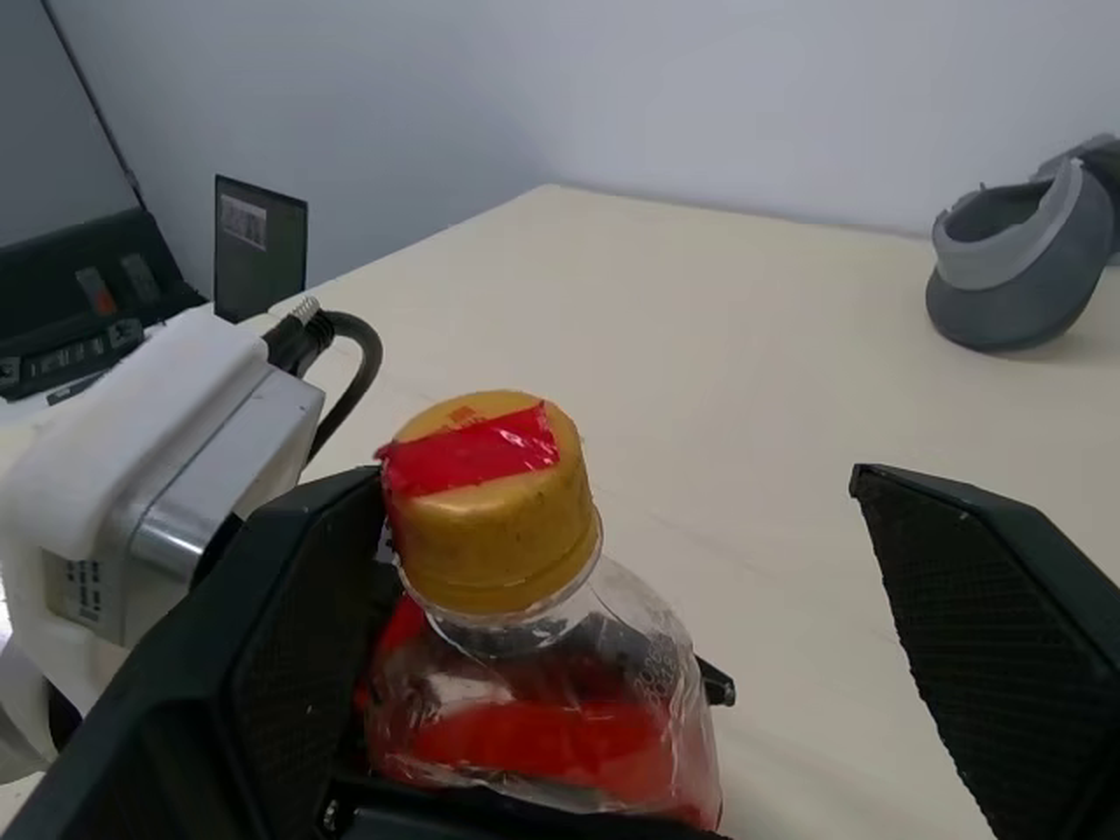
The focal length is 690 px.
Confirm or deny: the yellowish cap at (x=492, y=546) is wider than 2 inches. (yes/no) no
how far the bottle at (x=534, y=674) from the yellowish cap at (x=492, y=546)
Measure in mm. 34 millimetres
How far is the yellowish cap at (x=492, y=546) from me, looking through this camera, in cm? 8.5 centimetres
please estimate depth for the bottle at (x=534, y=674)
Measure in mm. 108 millimetres
